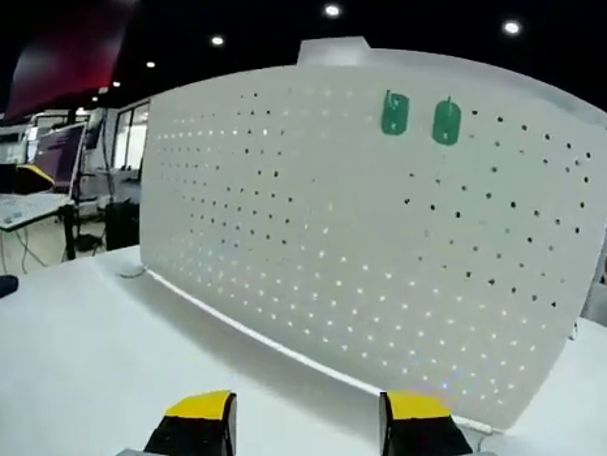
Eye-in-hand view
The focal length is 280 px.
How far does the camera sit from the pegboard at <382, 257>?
27.0cm
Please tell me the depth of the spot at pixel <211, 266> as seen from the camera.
40.0cm
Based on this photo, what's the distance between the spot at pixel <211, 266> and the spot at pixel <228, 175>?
14.0cm
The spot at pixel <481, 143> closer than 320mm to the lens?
yes
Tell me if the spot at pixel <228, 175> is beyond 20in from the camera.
no
